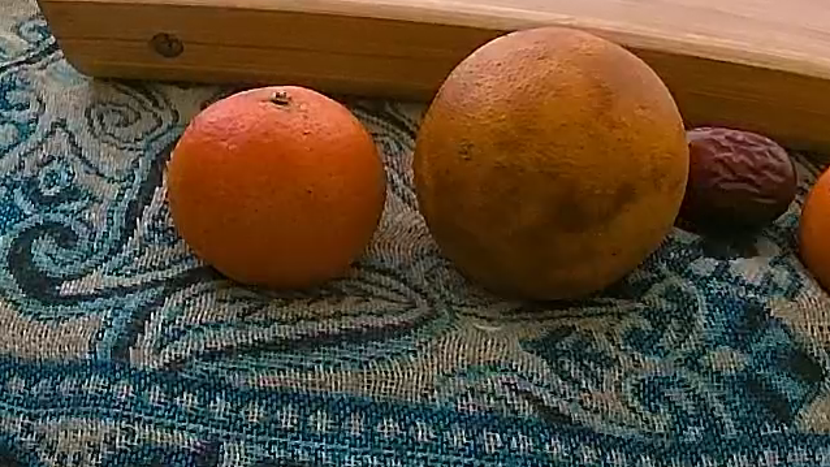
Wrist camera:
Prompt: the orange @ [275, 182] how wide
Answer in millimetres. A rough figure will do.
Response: 40

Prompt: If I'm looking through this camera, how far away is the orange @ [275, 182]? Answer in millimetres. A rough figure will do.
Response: 168

